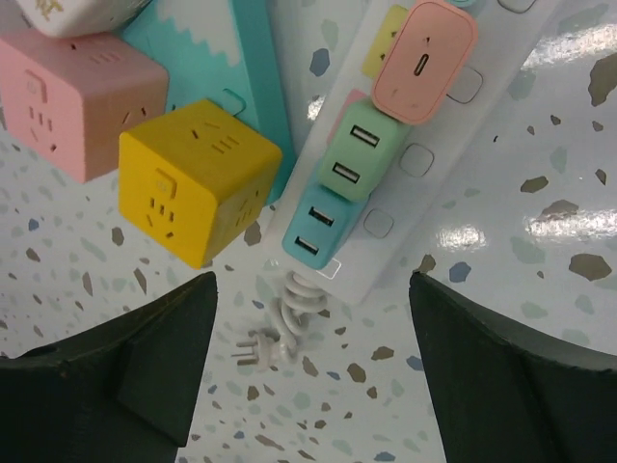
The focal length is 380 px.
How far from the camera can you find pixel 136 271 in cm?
34.7

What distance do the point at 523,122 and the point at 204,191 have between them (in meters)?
0.170

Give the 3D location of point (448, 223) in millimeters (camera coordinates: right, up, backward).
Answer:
(82, 9, -236)

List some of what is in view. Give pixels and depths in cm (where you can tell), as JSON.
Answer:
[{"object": "desk", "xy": [568, 136], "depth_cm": 19.8}, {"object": "power strip", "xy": [417, 161], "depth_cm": 19.8}, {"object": "yellow cube socket", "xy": [193, 178], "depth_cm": 17.0}, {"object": "white cube socket", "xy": [82, 14]}, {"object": "pink plug", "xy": [425, 57], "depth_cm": 14.0}, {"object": "white cord", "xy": [294, 308]}]

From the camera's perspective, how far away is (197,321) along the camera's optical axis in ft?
0.411

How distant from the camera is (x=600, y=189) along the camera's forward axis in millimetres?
202

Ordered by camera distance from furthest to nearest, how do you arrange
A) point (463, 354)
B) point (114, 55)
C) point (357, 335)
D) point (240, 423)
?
point (240, 423) > point (357, 335) > point (114, 55) > point (463, 354)

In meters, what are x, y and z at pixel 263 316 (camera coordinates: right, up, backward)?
(-0.043, -0.066, -0.314)

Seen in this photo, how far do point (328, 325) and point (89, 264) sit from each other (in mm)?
245

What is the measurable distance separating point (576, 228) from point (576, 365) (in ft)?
0.610

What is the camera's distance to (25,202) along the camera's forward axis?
0.365 meters

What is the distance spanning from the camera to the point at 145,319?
9.7 cm

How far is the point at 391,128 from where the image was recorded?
0.502ft

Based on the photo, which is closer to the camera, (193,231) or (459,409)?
(459,409)

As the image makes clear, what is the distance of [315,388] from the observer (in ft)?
1.061

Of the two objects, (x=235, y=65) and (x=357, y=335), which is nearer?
(x=235, y=65)

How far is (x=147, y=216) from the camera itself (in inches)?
7.85

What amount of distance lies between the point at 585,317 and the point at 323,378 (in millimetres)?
194
